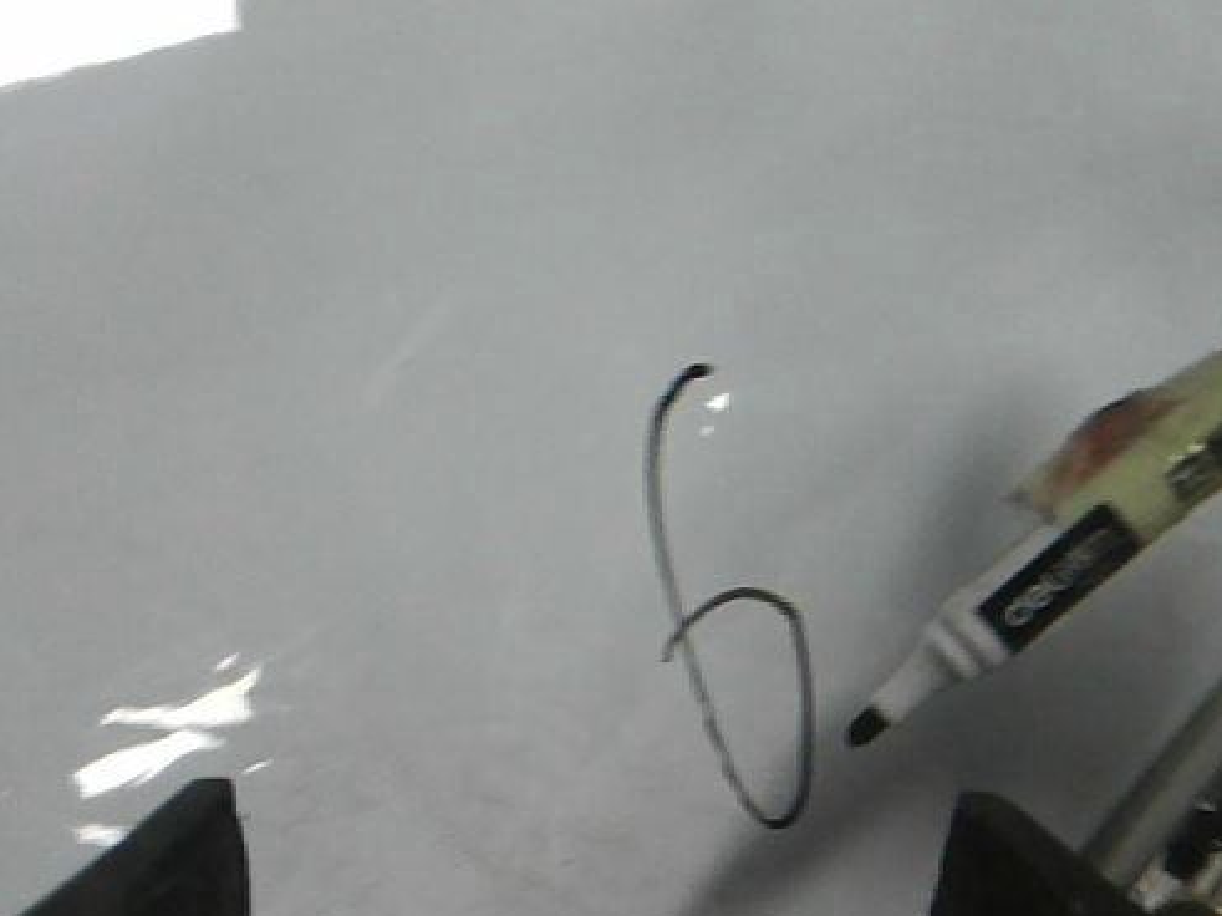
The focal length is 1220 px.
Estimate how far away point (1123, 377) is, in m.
0.374
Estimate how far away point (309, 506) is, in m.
0.226
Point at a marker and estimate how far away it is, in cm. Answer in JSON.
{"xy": [1161, 449], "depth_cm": 23.5}
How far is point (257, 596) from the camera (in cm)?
21.8
